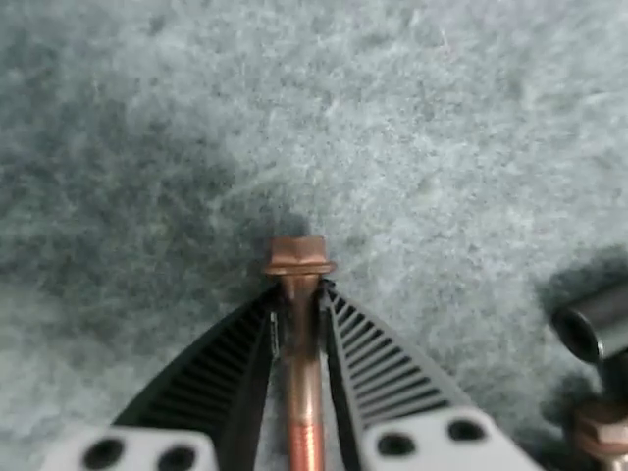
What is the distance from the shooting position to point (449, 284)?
12.9cm

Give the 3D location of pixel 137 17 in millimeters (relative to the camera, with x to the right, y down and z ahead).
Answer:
(-47, -58, 118)

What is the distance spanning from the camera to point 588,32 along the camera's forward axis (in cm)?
13.6

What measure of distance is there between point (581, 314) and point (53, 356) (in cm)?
14.2

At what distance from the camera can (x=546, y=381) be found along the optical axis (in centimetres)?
13.4

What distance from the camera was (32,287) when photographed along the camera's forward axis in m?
0.114

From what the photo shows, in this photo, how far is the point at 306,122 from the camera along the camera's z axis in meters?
0.124

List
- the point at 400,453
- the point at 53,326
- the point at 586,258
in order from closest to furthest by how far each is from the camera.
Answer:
the point at 400,453 < the point at 53,326 < the point at 586,258

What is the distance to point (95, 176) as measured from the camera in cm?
11.6

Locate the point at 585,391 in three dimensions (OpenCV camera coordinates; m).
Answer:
(0.083, 0.047, 0.135)

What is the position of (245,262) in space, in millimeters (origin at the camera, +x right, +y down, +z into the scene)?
(-18, 7, 121)

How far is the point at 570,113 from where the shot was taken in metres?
0.135

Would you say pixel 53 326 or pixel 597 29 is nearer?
pixel 53 326

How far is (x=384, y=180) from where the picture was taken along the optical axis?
4.99 inches

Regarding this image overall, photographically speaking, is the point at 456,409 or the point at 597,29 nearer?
the point at 456,409

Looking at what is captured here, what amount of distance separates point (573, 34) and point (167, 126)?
4.90 inches

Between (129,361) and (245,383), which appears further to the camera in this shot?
(129,361)

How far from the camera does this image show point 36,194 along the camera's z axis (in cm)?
11.4

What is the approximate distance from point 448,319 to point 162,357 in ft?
0.265

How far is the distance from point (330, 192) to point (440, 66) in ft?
0.163

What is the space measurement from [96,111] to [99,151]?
0.011 m

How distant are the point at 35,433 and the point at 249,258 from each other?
0.070m

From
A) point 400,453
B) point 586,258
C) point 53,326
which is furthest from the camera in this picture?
point 586,258
